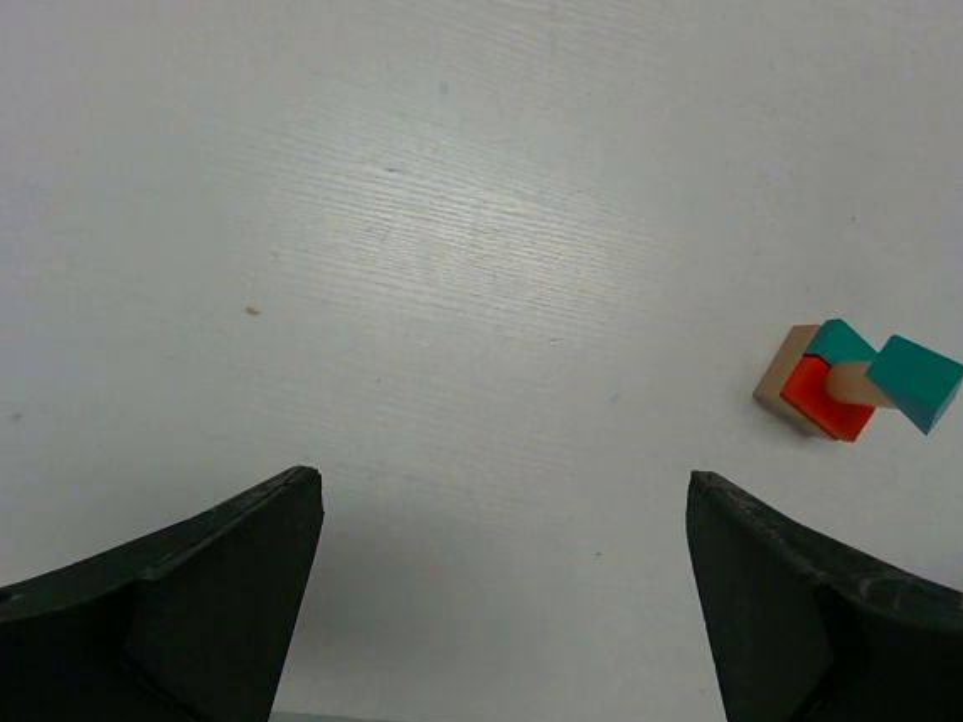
If the red block near (842, 419) were pushed sideways toward the image's nearest edge, would it go left or right? Right
Which direction, left or right, would a camera pan that heads away from the teal block near (920, 379)? Left
